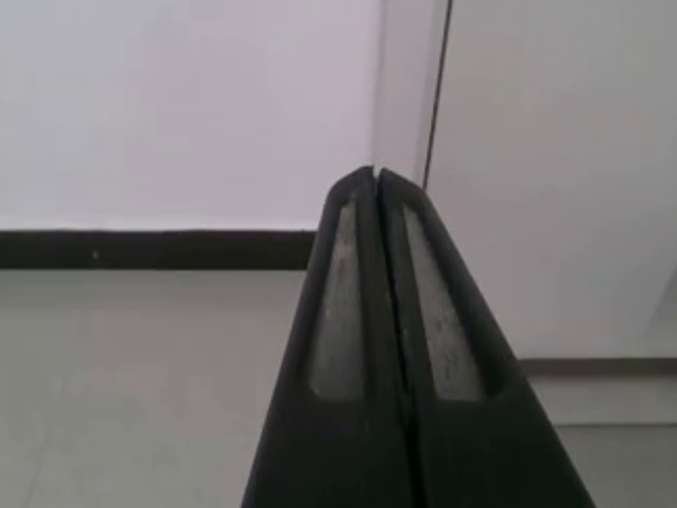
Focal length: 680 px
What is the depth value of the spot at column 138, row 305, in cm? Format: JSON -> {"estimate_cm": 81.9}
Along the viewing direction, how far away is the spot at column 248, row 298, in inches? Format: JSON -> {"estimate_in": 32.9}
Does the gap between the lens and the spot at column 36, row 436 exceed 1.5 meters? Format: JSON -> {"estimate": false}
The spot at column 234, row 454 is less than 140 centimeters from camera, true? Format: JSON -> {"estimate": true}
